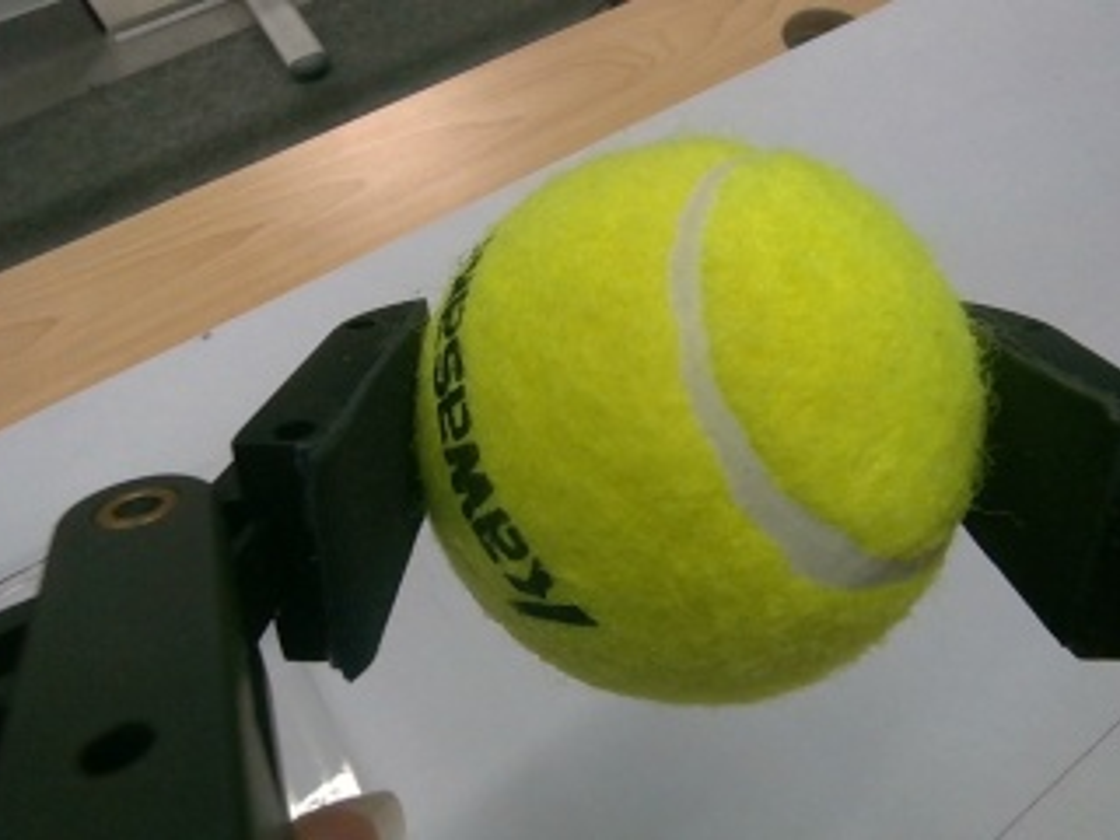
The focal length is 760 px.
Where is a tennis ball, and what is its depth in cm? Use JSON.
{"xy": [701, 397], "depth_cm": 5.7}
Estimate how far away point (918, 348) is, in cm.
6.4
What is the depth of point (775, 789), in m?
0.22
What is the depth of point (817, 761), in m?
0.23
